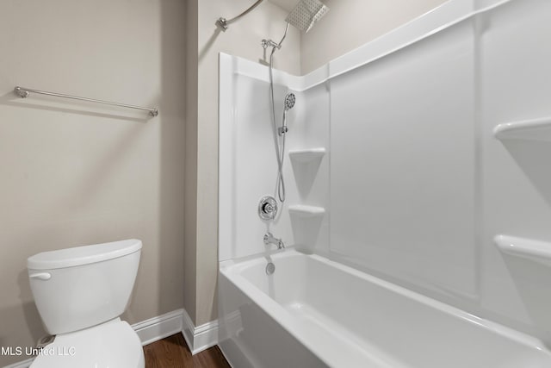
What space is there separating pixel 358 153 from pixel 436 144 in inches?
17.2

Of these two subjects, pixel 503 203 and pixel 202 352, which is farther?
pixel 202 352

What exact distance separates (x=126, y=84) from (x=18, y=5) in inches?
21.4

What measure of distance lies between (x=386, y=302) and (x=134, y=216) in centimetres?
160

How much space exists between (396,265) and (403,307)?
208 millimetres

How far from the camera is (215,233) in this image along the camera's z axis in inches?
60.4

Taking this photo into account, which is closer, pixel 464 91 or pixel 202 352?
pixel 464 91

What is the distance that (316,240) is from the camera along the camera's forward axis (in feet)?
5.91

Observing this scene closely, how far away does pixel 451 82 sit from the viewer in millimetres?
1105

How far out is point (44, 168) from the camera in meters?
1.23

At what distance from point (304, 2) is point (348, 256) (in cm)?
164

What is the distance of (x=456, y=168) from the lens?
109 cm

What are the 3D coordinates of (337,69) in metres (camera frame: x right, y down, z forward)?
(0.44, -0.81, 1.62)

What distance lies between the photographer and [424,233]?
120 centimetres

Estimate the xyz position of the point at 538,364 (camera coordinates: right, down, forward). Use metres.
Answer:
(0.95, 0.65, 0.83)

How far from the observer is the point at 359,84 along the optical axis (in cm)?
150

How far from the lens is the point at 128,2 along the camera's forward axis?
4.76ft

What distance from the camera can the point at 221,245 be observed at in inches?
60.8

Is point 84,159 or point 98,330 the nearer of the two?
point 98,330

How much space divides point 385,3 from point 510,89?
95cm

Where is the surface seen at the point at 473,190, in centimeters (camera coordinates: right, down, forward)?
(89, 3, 104)
